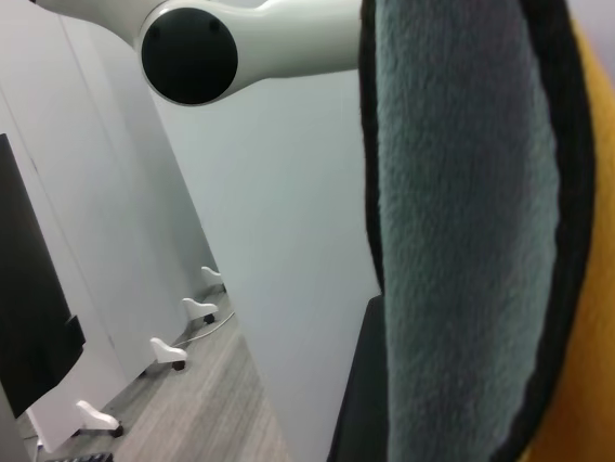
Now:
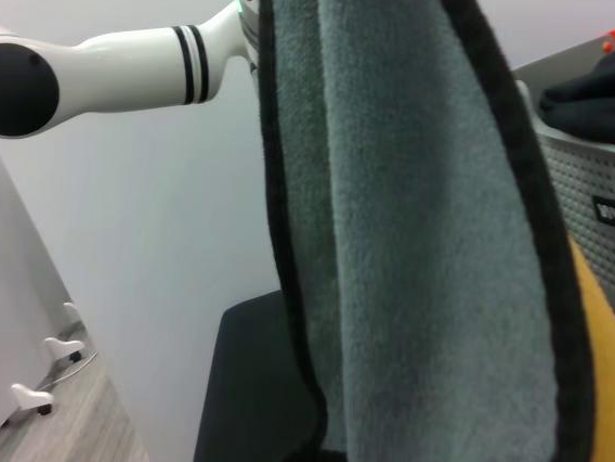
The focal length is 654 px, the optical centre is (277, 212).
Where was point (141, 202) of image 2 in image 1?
[293, 177]
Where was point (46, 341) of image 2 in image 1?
[183, 301]
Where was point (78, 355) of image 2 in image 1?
[211, 317]
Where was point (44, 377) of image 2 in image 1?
[180, 335]
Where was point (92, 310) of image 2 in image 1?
[237, 281]
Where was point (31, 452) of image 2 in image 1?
[165, 405]
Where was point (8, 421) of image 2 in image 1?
[145, 372]
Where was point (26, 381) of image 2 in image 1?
[164, 336]
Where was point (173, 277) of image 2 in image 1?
[320, 256]
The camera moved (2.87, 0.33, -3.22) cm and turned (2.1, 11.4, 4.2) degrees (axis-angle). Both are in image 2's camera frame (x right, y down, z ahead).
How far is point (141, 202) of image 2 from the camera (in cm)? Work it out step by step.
Match in image 1: (293, 177)
Lens distortion: small
Corrected for the turn = (293, 177) rotated by (-2.1, -11.4, -4.2) degrees = (160, 204)
Parallax in x = 160 − 141 = 19 px
Pixels from centre = 160 − 277 = -117 px
Depth = (focal length × move right − pixels from centre × move ahead) ÷ parallax = (654 × 2.87 − (-117) × (-3.22)) ÷ 19 = (1876.98 − 376.74) ÷ 19 = 1500.24 ÷ 19 = 79.0 cm
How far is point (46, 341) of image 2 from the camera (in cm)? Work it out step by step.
Match in image 1: (183, 301)
Lens distortion: small
Corrected for the turn = (183, 301) rotated by (-2.1, -11.4, -4.2) degrees = (52, 343)
Parallax in x = 52 − 46 = 6 px, too small to triangulate
Depth by eye ≈ 278.5 cm
